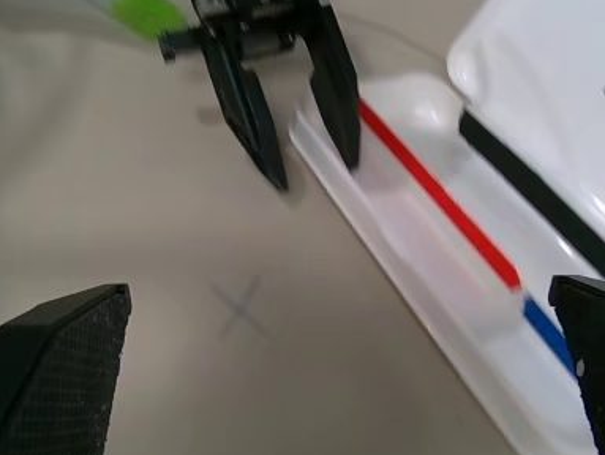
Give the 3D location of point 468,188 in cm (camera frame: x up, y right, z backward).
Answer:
(1.8, 7.9, -29.8)

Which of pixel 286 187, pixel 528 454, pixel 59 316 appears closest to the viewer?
pixel 59 316

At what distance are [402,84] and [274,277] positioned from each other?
0.493ft

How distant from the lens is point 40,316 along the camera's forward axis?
0.078 metres

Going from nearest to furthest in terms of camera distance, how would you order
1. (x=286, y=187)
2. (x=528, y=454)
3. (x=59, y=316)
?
1. (x=59, y=316)
2. (x=528, y=454)
3. (x=286, y=187)

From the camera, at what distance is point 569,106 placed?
0.304 metres

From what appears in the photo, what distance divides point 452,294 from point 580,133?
0.367ft

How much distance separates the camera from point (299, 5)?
26.7 centimetres

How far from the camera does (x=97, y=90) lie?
30.8cm

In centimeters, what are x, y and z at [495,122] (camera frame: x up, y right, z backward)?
(5.4, 9.9, -32.3)

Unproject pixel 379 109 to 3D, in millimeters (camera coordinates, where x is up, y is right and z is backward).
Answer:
(61, 40, -329)

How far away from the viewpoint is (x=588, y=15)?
0.303 meters

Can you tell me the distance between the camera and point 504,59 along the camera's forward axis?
0.326m

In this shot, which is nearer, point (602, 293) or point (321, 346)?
point (602, 293)

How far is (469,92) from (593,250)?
0.352ft

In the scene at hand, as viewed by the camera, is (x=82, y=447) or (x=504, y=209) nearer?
(x=82, y=447)

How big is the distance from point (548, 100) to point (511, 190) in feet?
0.164

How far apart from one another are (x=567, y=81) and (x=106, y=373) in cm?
28.2

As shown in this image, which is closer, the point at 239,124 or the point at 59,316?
the point at 59,316

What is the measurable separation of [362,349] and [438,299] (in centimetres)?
4.1

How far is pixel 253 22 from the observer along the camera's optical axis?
0.888 ft

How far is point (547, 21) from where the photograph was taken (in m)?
0.315

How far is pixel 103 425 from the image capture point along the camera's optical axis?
0.089 metres
